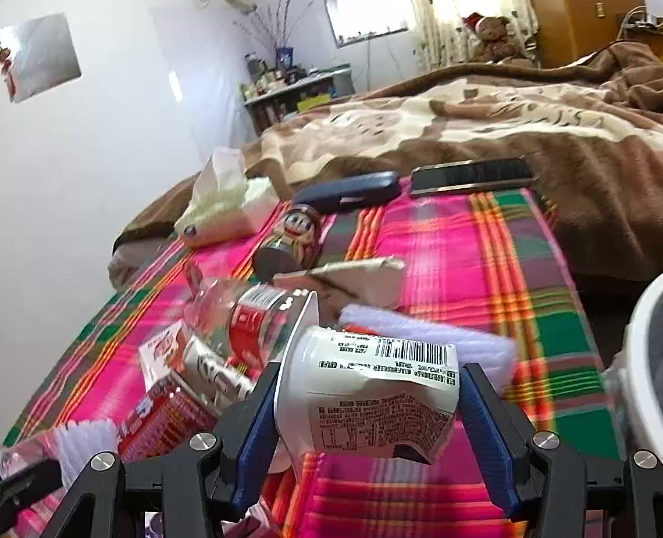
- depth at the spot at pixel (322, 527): 14.1 cm
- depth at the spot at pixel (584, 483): 5.0 cm
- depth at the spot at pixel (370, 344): 12.0 cm
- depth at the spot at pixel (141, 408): 17.3 cm
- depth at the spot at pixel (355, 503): 14.8 cm
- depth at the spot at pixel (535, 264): 25.1 cm
